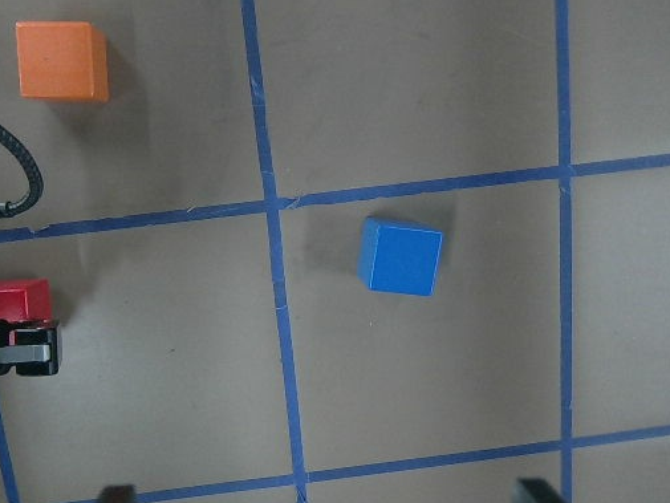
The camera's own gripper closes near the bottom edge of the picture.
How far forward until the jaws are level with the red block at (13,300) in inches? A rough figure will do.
11
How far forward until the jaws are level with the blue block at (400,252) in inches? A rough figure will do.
12
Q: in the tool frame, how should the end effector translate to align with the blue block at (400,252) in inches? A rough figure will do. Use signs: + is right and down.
(3, -2)
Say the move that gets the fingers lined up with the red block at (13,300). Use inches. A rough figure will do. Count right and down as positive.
(-8, 0)
